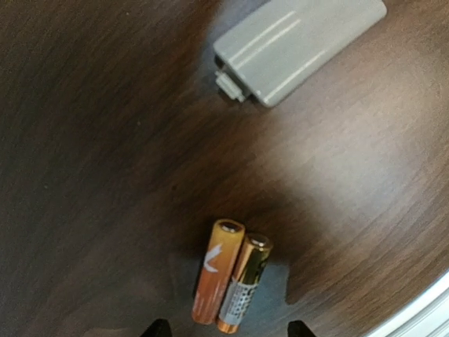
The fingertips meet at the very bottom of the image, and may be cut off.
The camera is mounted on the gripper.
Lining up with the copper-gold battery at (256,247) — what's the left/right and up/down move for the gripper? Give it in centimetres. Right 0.9 centimeters / up 3.7 centimeters
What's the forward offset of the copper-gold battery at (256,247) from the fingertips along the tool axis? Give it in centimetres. 0.7 centimeters
